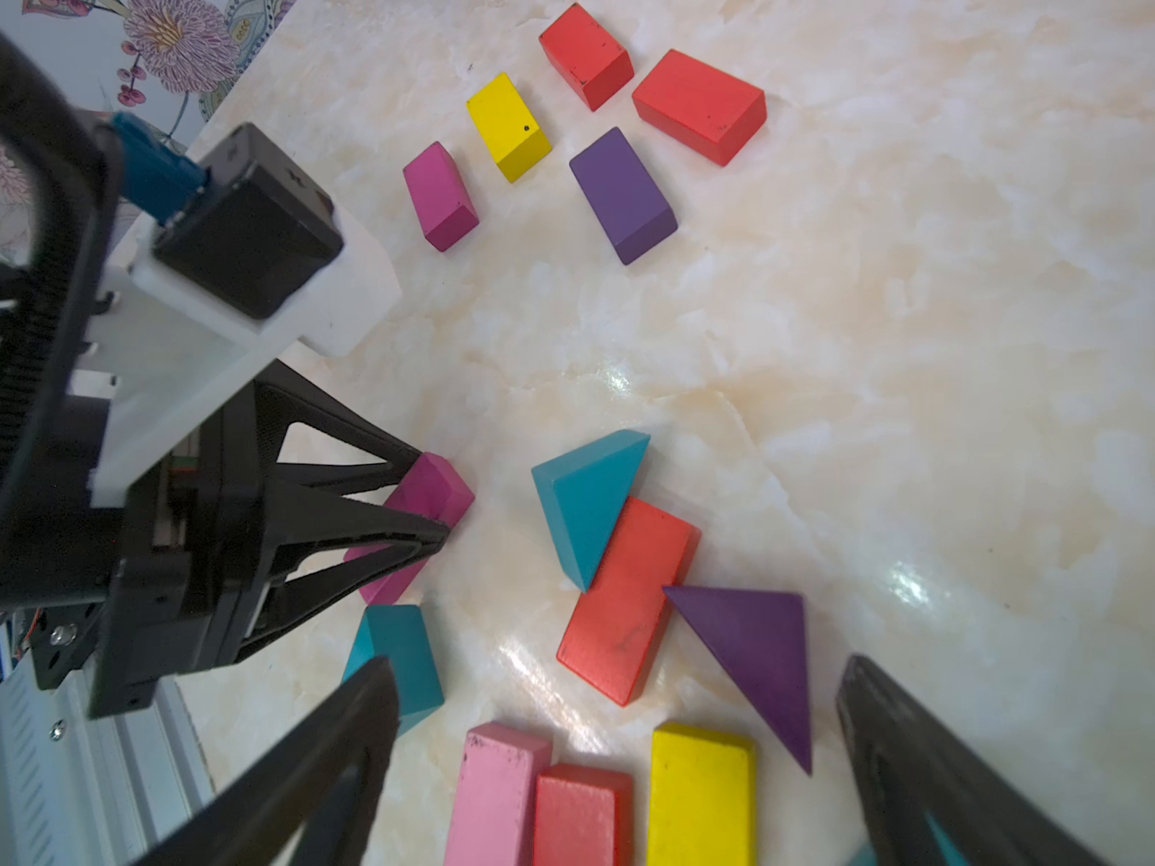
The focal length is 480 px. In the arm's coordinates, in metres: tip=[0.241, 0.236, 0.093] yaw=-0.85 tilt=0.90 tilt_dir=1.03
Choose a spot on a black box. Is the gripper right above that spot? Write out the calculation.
Black box: pixel (247, 225)
Going straight down, the gripper lands at: (705, 662)
Error right in the picture ≈ -0.060 m
Error up in the picture ≈ 0.080 m
Picture right, in the arm's axes = (cos(yaw), sin(yaw)) = (cos(-0.85), sin(-0.85)) = (0.660, -0.751)
Picture up, in the arm's axes = (-sin(yaw), cos(yaw)) = (0.751, 0.660)
Move = error right × picture right + error up × picture up = -0.060 × (0.660, -0.751) + 0.080 × (0.751, 0.660) = (0.020, 0.098) m
New position = tip + move = (0.241, 0.236) + (0.020, 0.098) = (0.261, 0.334) m
Length of the move = √(0.020² + 0.098²) = 0.100 m
Lined up (within 0.02 m)? 0.100 ≥ 0.02, so no
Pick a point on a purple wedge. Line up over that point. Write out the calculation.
Purple wedge: pixel (756, 653)
Going straight down, the gripper lands at: (705, 662)
Error right in the picture ≈ 0.020 m
Error up in the picture ≈ 0.005 m
Picture right, in the arm's axes = (cos(yaw), sin(yaw)) = (cos(-0.85), sin(-0.85)) = (0.660, -0.751)
Picture up, in the arm's axes = (-sin(yaw), cos(yaw)) = (0.751, 0.660)
Move = error right × picture right + error up × picture up = 0.020 × (0.660, -0.751) + 0.005 × (0.751, 0.660) = (0.017, -0.012) m
New position = tip + move = (0.241, 0.236) + (0.017, -0.012) = (0.258, 0.224) m
Length of the move = √(0.017² + (-0.012)²) = 0.021 m
Already lined up (within 0.02 m)? 0.021 ≥ 0.02, so no
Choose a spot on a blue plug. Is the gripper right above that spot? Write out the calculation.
Blue plug: pixel (154, 175)
Going straight down, the gripper lands at: (705, 662)
Error right in the picture ≈ -0.070 m
Error up in the picture ≈ 0.085 m
Picture right, in the arm's axes = (cos(yaw), sin(yaw)) = (cos(-0.85), sin(-0.85)) = (0.660, -0.751)
Picture up, in the arm's axes = (-sin(yaw), cos(yaw)) = (0.751, 0.660)
Move = error right × picture right + error up × picture up = -0.070 × (0.660, -0.751) + 0.085 × (0.751, 0.660) = (0.018, 0.109) m
New position = tip + move = (0.241, 0.236) + (0.018, 0.109) = (0.259, 0.345) m
Length of the move = √(0.018² + 0.109²) = 0.110 m
Lined up (within 0.02 m)? 0.110 ≥ 0.02, so no
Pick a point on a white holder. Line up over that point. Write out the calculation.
White holder: pixel (185, 336)
Going straight down, the gripper lands at: (705, 662)
Error right in the picture ≈ -0.093 m
Error up in the picture ≈ 0.070 m
Picture right, in the arm's axes = (cos(yaw), sin(yaw)) = (cos(-0.85), sin(-0.85)) = (0.660, -0.751)
Picture up, in the arm's axes = (-sin(yaw), cos(yaw)) = (0.751, 0.660)
Move = error right × picture right + error up × picture up = -0.093 × (0.660, -0.751) + 0.070 × (0.751, 0.660) = (-0.009, 0.116) m
New position = tip + move = (0.241, 0.236) + (-0.009, 0.116) = (0.232, 0.352) m
Length of the move = √((-0.009)² + 0.116²) = 0.116 m
Already lined up (within 0.02 m)? 0.116 ≥ 0.02, so no
